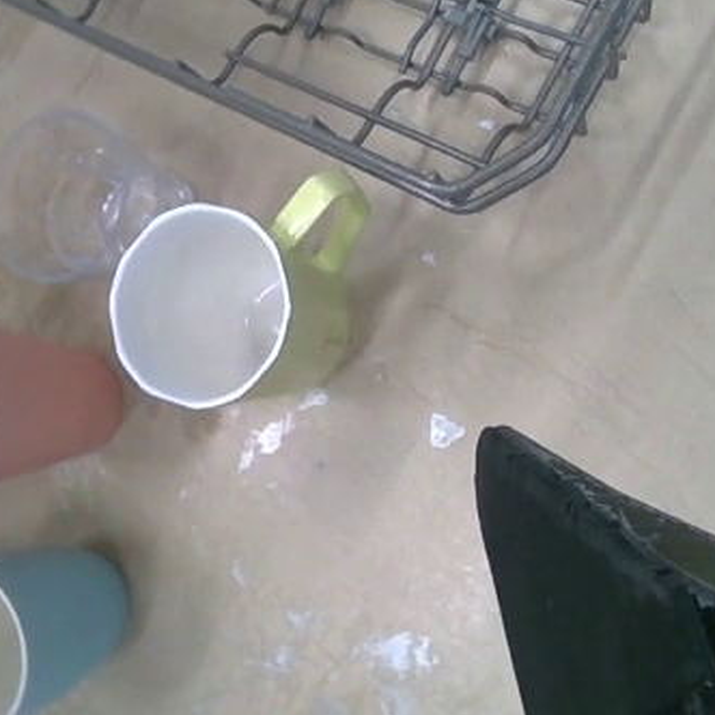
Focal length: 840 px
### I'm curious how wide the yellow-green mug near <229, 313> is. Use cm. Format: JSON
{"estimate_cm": 11.0}

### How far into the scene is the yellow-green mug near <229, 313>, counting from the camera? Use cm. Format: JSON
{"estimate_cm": 44.6}

